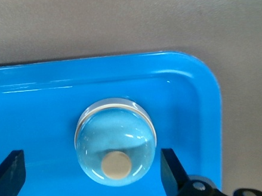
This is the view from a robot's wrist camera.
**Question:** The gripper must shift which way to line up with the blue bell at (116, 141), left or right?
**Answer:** Right.

